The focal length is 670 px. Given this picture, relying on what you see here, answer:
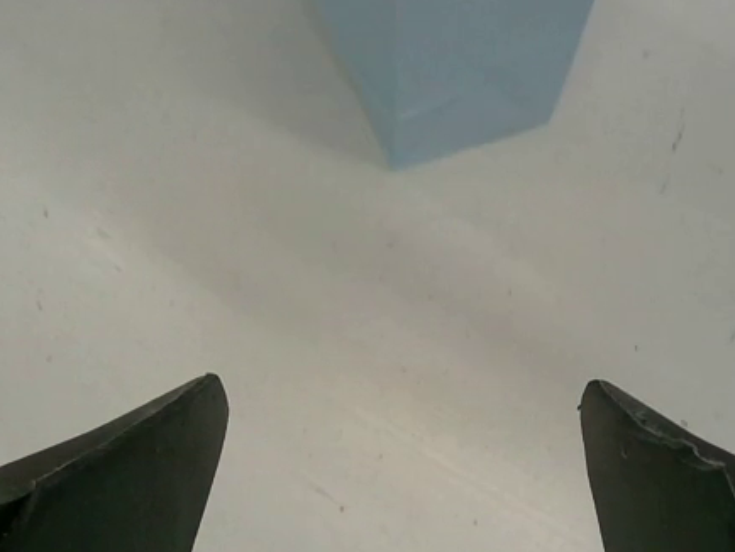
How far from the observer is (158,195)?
421 millimetres

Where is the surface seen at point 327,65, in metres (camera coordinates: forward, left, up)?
(0.453, 0.025, 0.139)

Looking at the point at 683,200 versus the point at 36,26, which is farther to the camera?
the point at 36,26

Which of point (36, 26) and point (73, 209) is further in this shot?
point (36, 26)

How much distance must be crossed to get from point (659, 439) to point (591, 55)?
409mm

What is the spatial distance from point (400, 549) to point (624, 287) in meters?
0.203

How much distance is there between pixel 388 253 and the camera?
1.323 feet

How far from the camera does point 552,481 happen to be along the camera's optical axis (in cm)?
35.3

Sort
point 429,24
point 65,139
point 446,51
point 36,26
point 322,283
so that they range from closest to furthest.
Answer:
1. point 429,24
2. point 446,51
3. point 322,283
4. point 65,139
5. point 36,26

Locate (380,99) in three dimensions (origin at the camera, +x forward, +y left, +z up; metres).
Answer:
(0.384, -0.008, 0.100)

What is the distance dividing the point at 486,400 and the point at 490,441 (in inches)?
0.91

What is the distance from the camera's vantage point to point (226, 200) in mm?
418

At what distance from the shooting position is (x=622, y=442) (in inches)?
4.51

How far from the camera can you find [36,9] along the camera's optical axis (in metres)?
0.472

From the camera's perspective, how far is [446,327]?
0.386 meters

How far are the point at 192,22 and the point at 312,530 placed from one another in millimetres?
337

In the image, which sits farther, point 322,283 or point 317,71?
point 317,71

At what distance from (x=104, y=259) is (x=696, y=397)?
0.357 meters

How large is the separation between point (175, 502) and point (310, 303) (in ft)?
0.891

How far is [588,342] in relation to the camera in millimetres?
380

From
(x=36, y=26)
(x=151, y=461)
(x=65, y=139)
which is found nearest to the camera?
(x=151, y=461)

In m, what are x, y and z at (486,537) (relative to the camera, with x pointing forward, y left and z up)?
(0.343, -0.064, -0.141)

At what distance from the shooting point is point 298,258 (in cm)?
40.4
